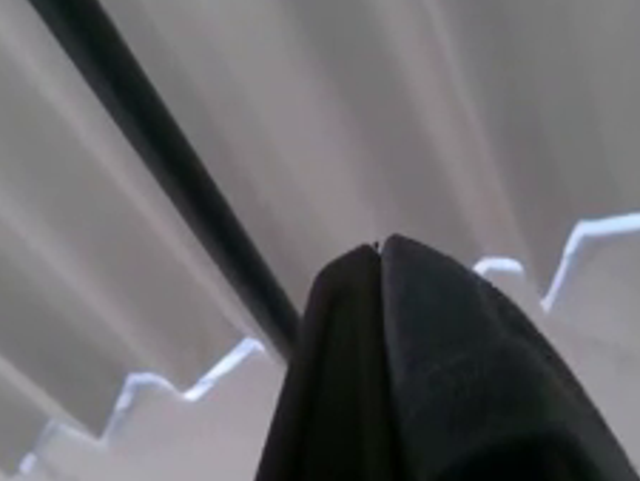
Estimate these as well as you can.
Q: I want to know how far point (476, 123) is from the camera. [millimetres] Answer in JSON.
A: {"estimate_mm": 1215}
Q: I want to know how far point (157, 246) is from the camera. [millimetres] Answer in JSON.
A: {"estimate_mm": 1356}
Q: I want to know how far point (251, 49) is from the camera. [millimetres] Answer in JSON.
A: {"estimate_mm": 1117}
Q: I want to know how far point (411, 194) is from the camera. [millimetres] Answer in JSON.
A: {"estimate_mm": 1342}
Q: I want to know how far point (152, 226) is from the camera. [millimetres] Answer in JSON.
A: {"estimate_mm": 1323}
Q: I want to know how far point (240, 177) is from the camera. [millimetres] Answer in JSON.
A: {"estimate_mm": 1272}
